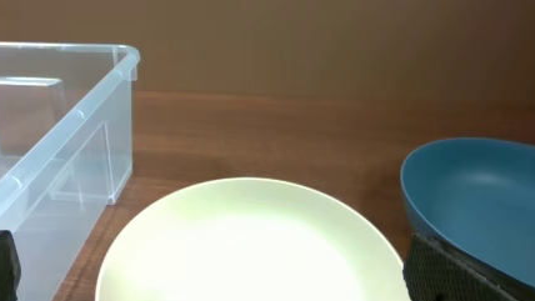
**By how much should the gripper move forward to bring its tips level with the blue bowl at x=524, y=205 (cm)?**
23.9 cm

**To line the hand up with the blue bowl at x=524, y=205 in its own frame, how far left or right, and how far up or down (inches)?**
Right: 11.3 in and down: 6.9 in

